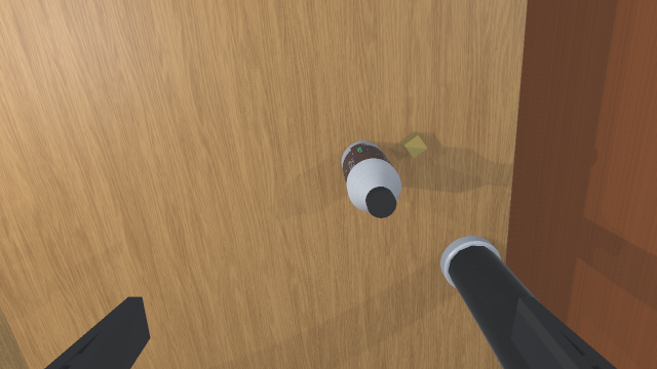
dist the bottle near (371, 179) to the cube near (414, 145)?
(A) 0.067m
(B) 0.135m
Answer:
(B)
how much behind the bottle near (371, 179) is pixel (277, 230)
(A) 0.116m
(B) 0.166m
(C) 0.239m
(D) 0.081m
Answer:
(B)
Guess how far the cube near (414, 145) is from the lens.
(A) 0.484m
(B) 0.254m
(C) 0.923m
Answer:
(A)
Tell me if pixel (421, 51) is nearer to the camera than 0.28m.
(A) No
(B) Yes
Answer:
(A)
